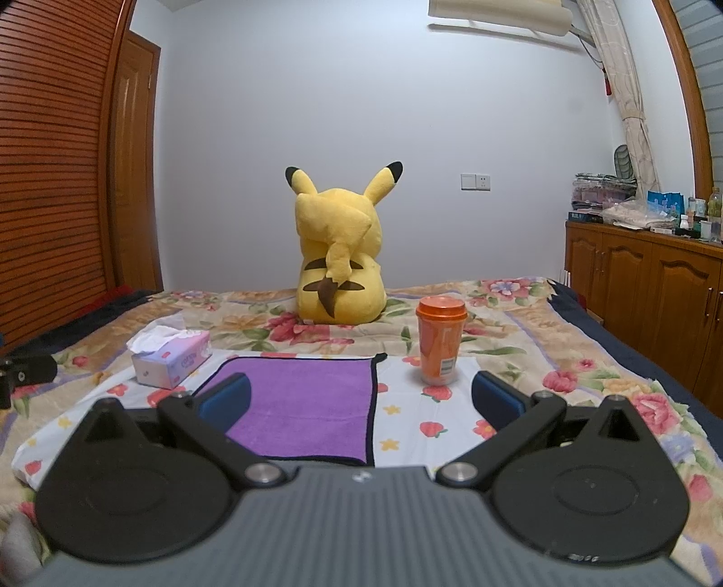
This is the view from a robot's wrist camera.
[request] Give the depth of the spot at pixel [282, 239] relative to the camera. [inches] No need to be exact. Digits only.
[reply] 72
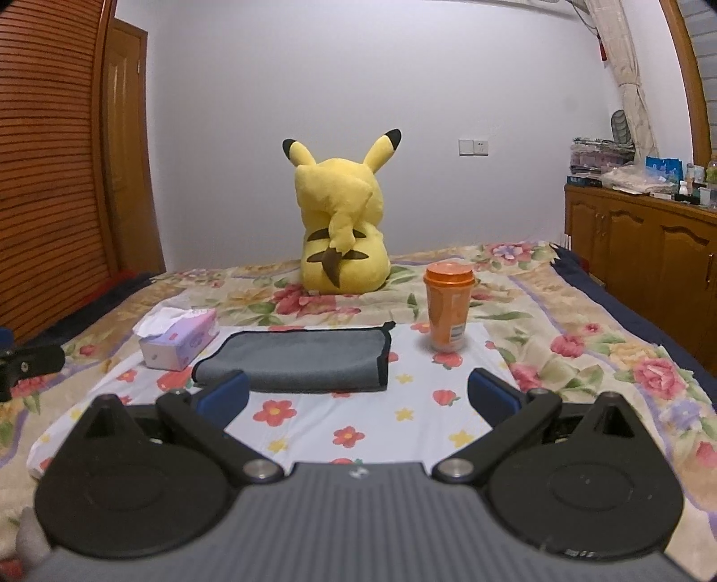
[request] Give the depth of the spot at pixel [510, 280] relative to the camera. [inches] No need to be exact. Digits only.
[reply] 34
